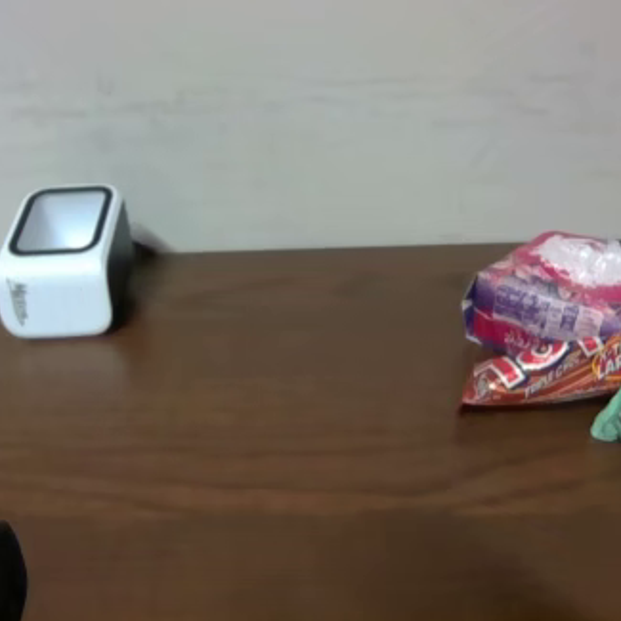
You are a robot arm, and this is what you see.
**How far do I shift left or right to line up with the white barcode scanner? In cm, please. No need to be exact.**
left: 19

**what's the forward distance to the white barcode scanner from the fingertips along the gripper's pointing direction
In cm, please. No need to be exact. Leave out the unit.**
37

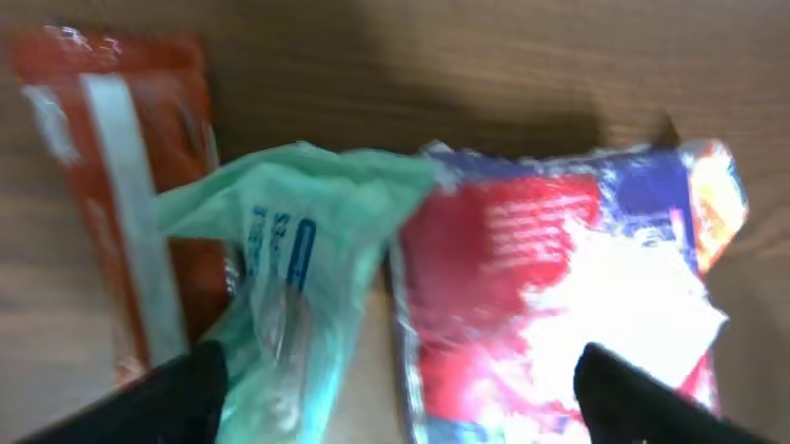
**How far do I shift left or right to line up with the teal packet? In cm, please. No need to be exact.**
left: 3

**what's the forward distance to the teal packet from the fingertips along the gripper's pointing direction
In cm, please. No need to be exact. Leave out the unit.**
4

